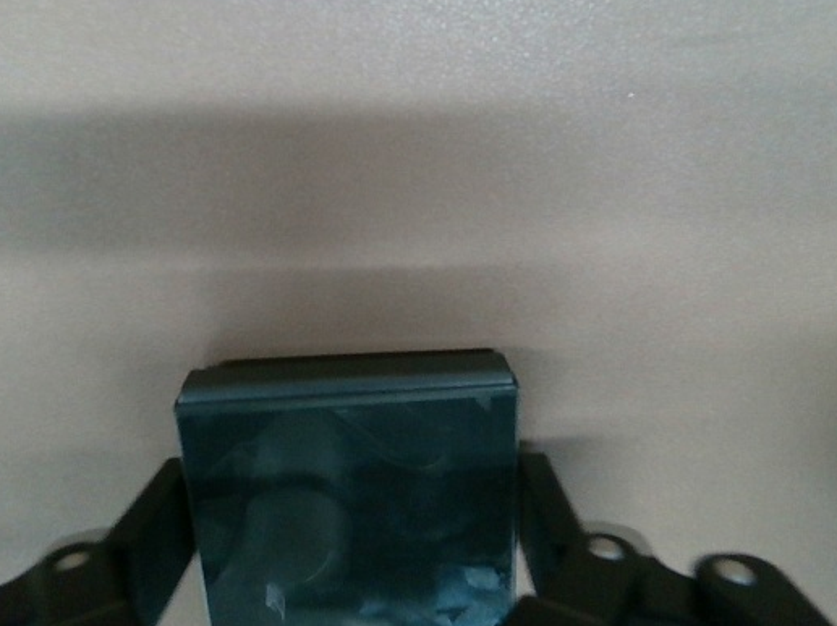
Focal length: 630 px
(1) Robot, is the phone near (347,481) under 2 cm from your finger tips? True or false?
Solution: false
